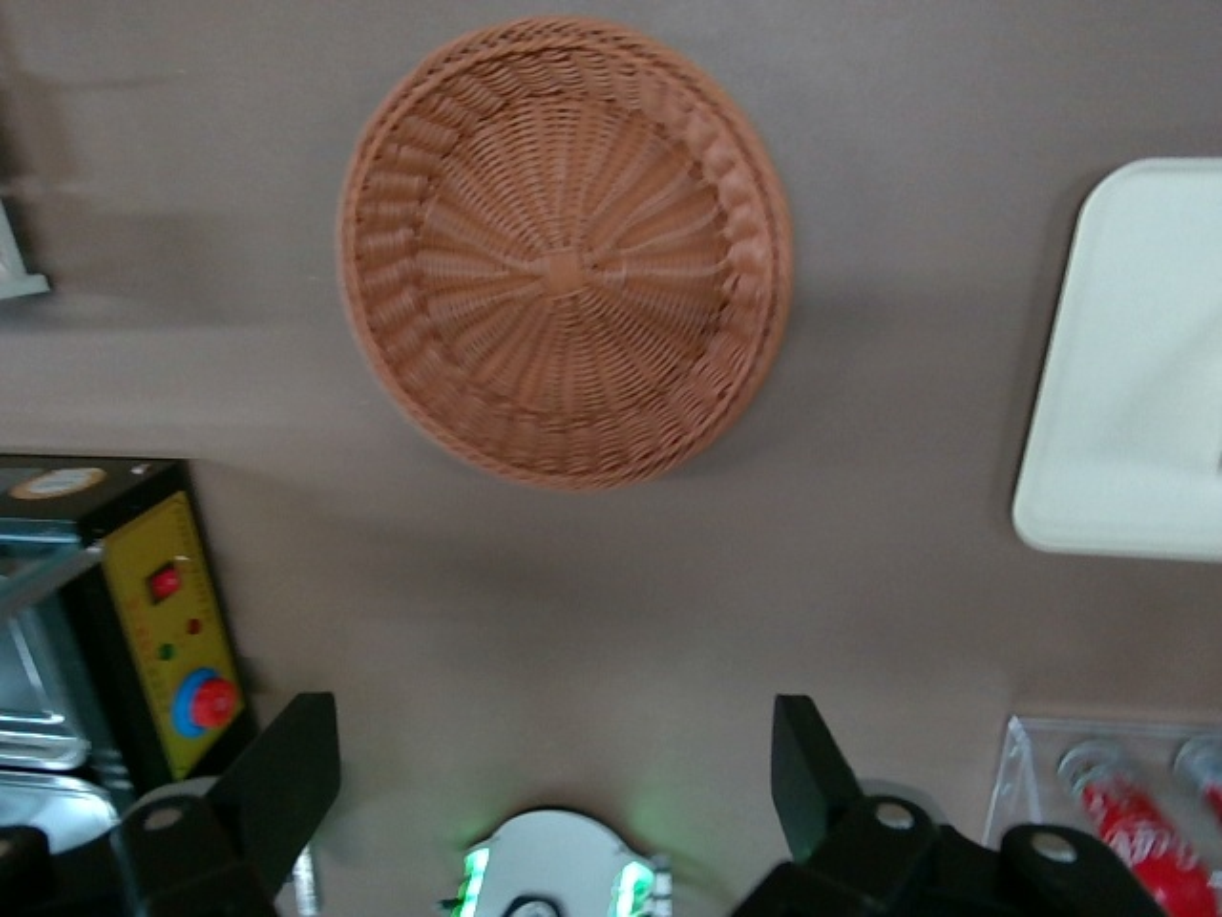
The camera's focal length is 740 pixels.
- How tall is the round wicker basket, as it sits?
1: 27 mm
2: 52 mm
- 2
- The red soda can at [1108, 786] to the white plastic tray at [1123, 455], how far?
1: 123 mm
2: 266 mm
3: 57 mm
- 2
